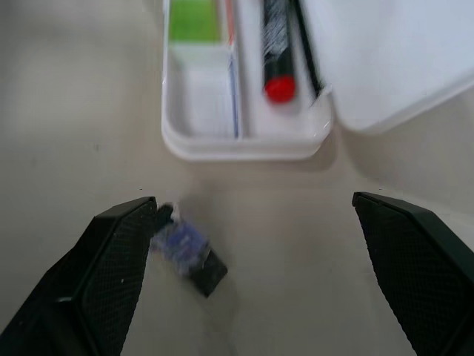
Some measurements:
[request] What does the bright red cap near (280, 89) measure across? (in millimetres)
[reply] approximately 13 millimetres
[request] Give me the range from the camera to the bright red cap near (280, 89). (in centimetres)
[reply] approximately 13.6 centimetres
